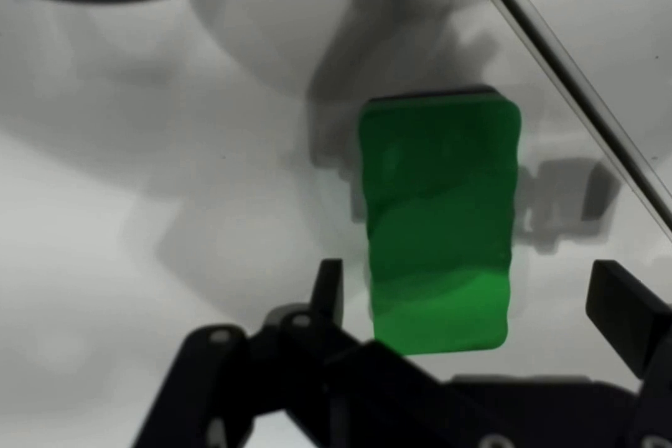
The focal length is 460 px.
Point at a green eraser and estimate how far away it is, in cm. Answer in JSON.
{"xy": [437, 139], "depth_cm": 14.7}
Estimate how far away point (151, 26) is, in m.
0.154
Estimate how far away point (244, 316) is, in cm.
20.3
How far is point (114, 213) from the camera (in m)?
0.180
